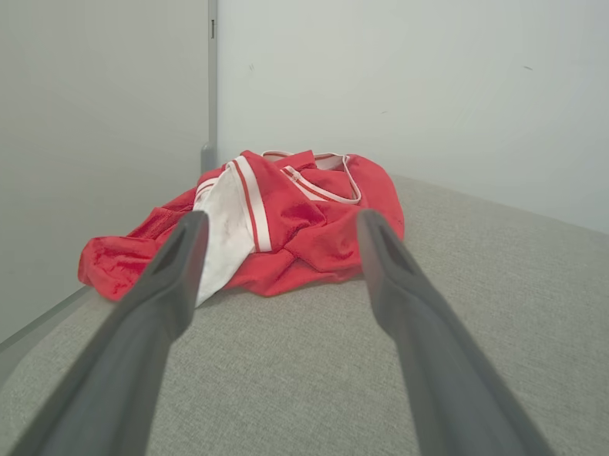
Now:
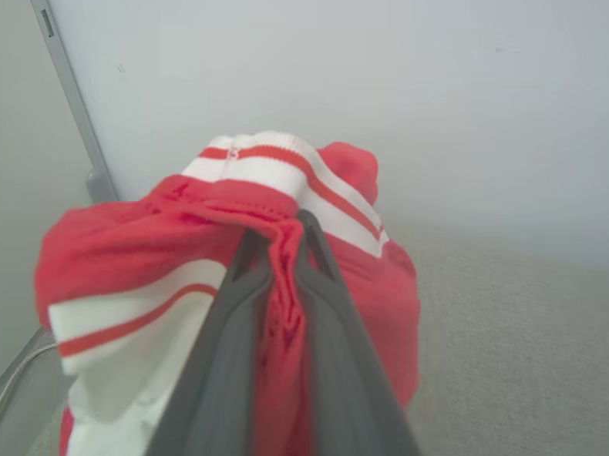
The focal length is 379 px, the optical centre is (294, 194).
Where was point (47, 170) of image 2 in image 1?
[183, 129]
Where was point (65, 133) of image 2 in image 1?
[200, 107]
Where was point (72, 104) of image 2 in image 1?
[210, 88]
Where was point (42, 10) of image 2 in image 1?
[212, 19]
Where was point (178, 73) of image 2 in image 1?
[294, 71]
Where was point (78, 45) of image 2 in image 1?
[226, 47]
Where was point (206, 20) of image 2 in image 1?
[324, 34]
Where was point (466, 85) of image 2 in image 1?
[507, 89]
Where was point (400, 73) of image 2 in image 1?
[458, 78]
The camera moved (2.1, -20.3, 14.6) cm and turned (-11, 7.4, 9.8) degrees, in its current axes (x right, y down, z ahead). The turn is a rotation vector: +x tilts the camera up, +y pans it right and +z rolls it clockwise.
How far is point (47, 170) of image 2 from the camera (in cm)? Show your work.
In image 1: (183, 129)
Lens distortion: small
With the camera's turn undone = (183, 129) rotated by (11, -7.4, -9.8) degrees = (103, 72)
Parallax in y = 72 − 170 = -98 px
Pixels from centre = 72 − 194 = -122 px
Depth = (focal length × move down − pixels from centre × move ahead) / parallax = (379 × (-20.3) − (-122) × 14.6) / (-98) = (-7693.7 − (-1781.2)) / (-98) = -5912.5 / (-98) = 60.3 cm
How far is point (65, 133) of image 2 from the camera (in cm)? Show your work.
In image 1: (200, 107)
Lens distortion: small
With the camera's turn undone = (200, 107) rotated by (11, -7.4, -9.8) degrees = (116, 44)
Parallax in y = 44 − 133 = -89 px
Pixels from centre = 44 − 194 = -150 px
Depth = (focal length × move down − pixels from centre × move ahead) / parallax = (379 × (-20.3) − (-150) × 14.6) / (-89) = (-7693.7 − (-2190)) / (-89) = -5503.7 / (-89) = 61.8 cm
